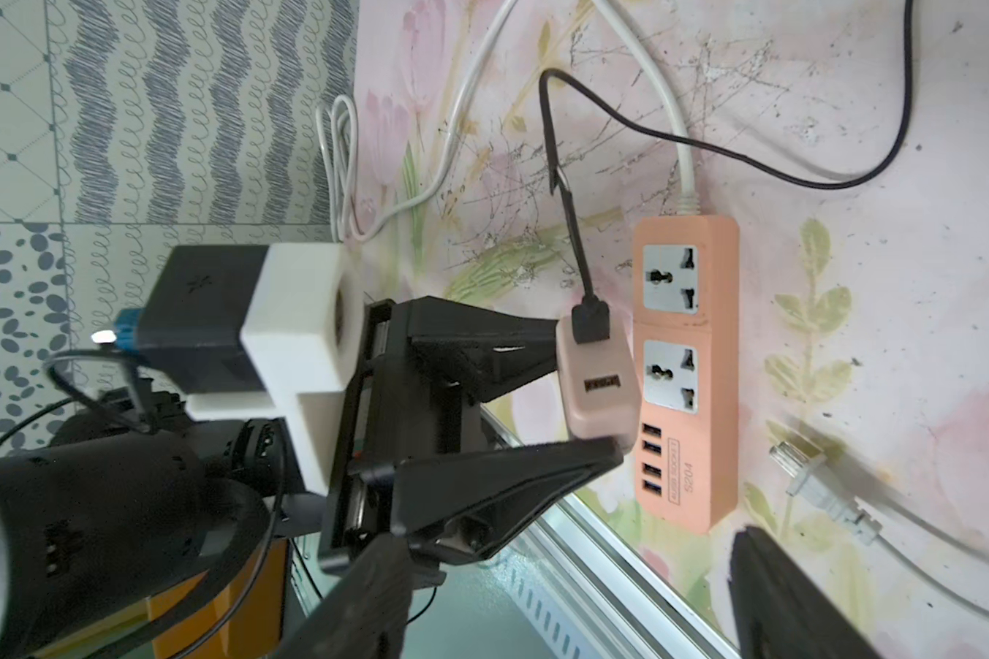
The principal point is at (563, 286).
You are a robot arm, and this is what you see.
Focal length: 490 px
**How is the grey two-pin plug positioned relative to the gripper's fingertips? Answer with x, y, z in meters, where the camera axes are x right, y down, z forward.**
[0.113, 0.038, 0.132]

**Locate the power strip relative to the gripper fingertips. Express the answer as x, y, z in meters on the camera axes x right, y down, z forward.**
[0.064, 0.000, 0.166]

